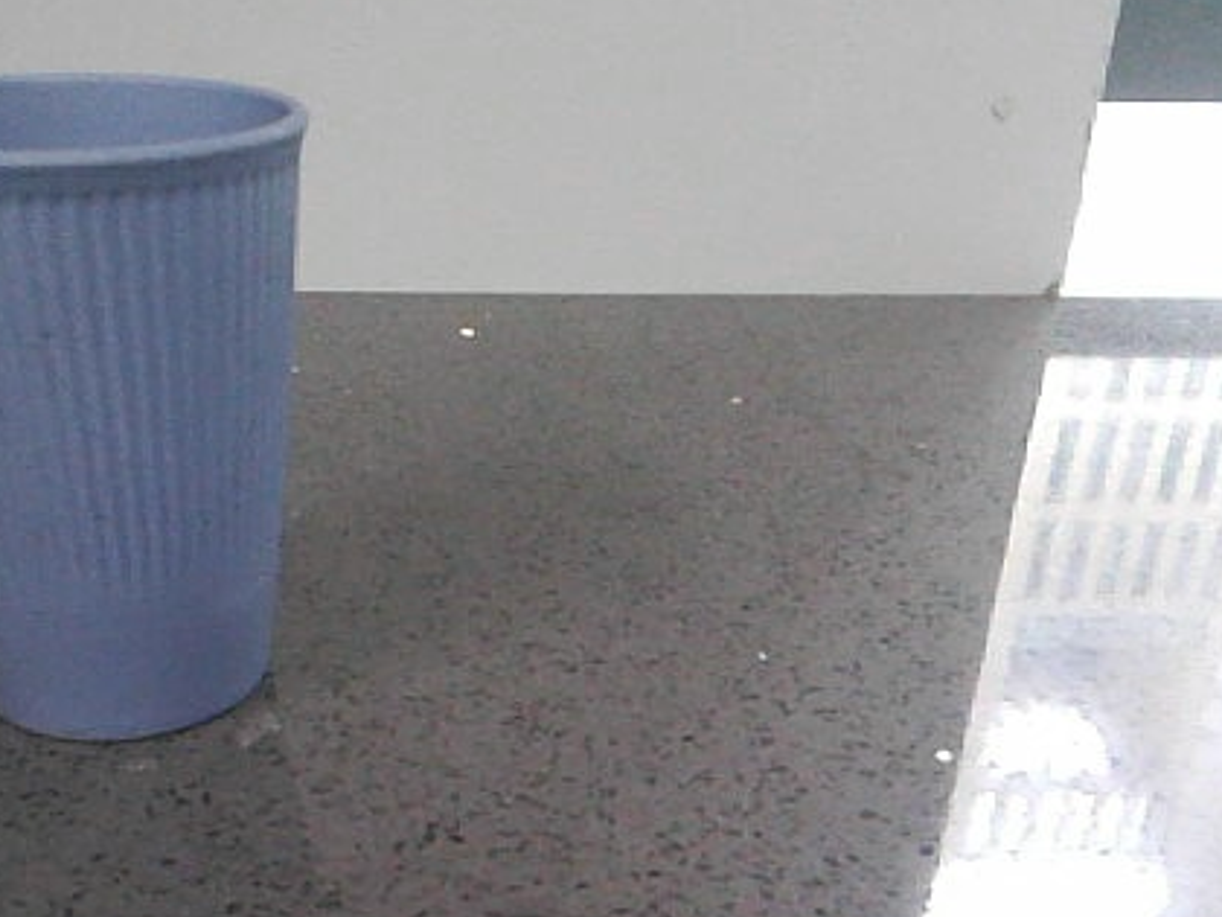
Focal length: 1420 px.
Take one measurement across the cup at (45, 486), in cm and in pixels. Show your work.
True size ~ 11.9 cm
Opposite edges: (45, 77), (45, 732)
Size in the image = 732 - 77 = 655 px
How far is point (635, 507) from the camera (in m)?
0.38
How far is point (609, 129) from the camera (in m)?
0.52
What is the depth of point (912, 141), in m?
0.52
